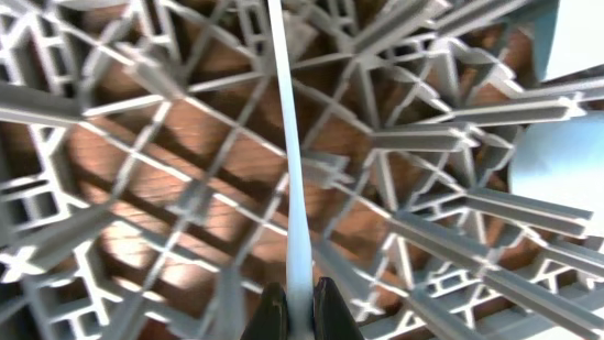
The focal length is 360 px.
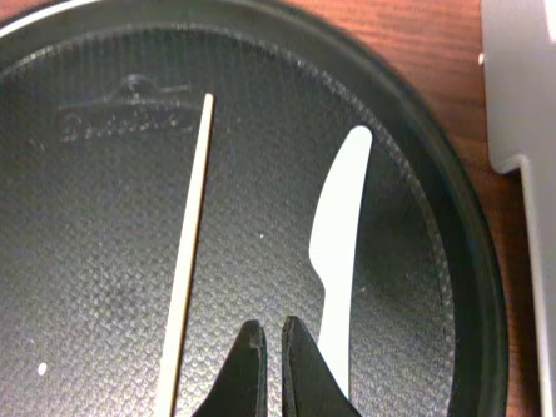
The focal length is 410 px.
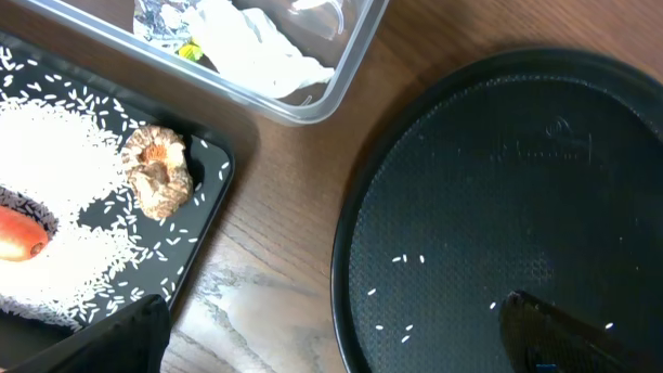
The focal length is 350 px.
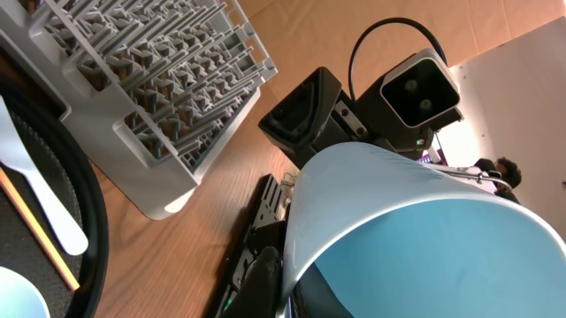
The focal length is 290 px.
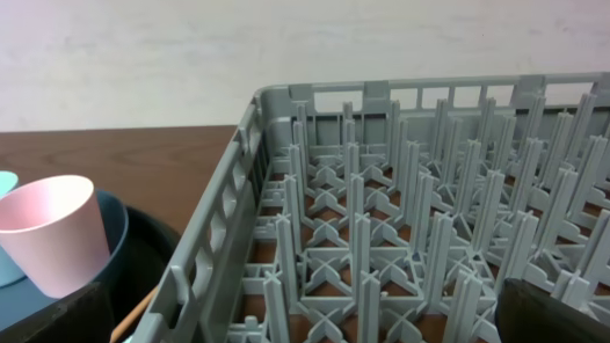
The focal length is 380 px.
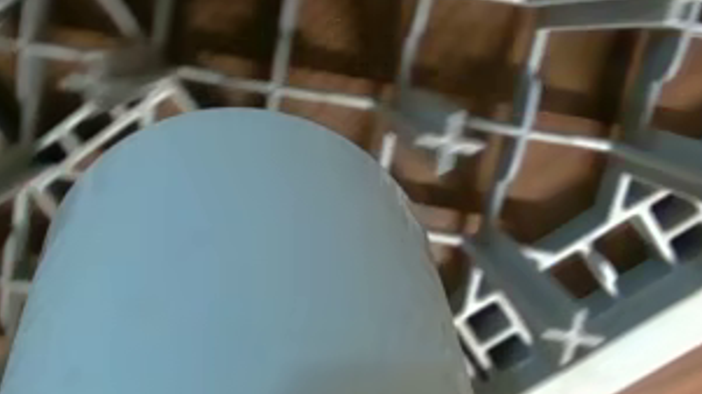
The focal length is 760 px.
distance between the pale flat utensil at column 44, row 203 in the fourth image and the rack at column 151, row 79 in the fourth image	24.4 centimeters
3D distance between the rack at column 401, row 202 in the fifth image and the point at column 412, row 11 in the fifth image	29.4 centimeters
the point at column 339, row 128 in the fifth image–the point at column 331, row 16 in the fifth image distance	18.1 centimeters
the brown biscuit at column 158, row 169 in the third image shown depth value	24.5 centimeters
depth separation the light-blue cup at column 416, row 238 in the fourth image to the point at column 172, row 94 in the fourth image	36.2 centimeters
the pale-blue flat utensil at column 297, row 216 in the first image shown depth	10.5 centimeters
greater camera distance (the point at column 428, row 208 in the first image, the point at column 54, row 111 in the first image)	the point at column 428, row 208 in the first image
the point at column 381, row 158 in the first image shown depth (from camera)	21.1 centimeters
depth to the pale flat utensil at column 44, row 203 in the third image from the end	27.6 centimeters
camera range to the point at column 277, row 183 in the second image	21.7 centimeters
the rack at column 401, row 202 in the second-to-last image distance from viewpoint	38.4 centimeters
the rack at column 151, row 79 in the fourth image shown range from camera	45.1 centimeters
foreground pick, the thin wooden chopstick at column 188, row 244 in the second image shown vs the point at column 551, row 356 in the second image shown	the point at column 551, row 356 in the second image shown
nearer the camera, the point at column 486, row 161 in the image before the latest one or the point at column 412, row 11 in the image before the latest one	the point at column 486, row 161 in the image before the latest one
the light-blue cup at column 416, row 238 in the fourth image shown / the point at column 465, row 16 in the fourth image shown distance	86.8 centimeters
